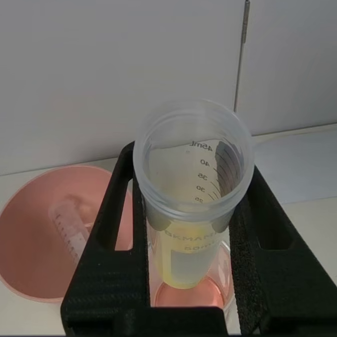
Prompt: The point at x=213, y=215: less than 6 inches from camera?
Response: yes

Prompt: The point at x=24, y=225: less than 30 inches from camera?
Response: yes

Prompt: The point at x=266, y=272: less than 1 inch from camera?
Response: no

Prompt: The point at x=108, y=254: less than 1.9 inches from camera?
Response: no

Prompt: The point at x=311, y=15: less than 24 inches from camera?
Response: yes

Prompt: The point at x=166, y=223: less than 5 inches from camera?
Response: yes

